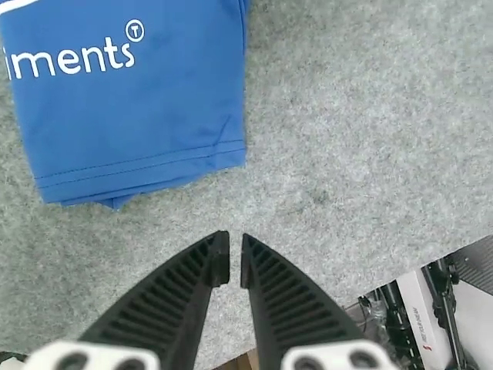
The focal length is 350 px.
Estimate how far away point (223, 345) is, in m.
0.294
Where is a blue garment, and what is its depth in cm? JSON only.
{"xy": [127, 86], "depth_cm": 21.7}
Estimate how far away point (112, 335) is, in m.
0.080
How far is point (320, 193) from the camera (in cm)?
28.4
